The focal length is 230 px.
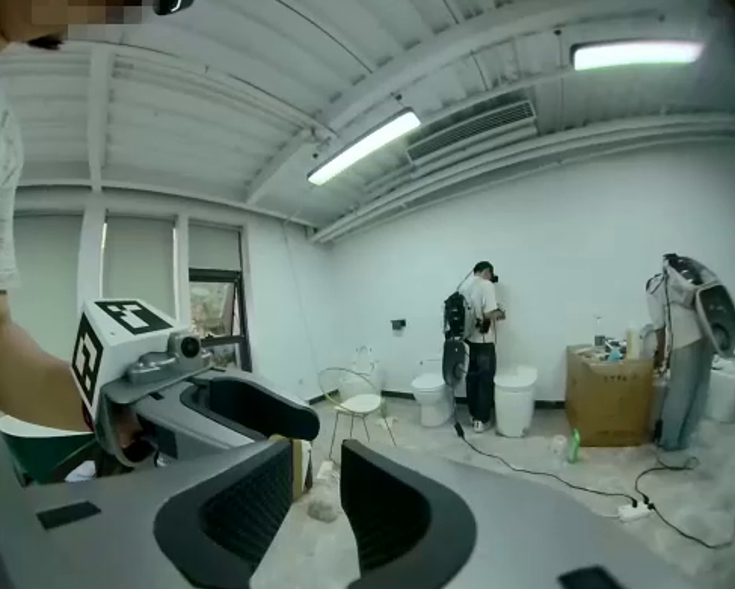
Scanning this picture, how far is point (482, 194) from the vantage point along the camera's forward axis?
8.737ft

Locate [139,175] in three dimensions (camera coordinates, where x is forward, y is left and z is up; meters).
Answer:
(1.520, 2.215, 1.357)

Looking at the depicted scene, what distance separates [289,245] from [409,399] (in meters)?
2.886

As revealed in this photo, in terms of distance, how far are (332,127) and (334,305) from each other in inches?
104.44

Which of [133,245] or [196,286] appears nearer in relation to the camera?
[133,245]

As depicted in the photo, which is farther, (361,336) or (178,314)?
(361,336)

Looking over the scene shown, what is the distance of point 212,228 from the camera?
8.337 ft

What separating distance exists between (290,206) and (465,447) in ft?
11.741

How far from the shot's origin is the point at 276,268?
308.0cm

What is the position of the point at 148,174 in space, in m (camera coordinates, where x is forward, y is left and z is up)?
(1.601, 2.165, 1.388)

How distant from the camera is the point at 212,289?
2.532m

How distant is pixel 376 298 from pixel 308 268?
1174 mm

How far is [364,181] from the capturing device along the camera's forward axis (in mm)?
2997

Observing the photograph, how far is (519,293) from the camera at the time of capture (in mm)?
2413

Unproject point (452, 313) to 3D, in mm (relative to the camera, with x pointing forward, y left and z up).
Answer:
(2146, -799, -164)

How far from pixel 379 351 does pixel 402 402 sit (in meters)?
0.827

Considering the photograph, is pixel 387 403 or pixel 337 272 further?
pixel 337 272

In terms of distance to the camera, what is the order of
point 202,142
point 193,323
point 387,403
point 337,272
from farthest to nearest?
1. point 337,272
2. point 387,403
3. point 193,323
4. point 202,142

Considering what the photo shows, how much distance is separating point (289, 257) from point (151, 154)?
2194mm

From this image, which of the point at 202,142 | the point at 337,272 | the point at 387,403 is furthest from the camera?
the point at 337,272

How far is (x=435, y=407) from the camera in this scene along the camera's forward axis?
7.135ft

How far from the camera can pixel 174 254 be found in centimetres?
205.6

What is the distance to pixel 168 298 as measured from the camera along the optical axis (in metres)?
1.935
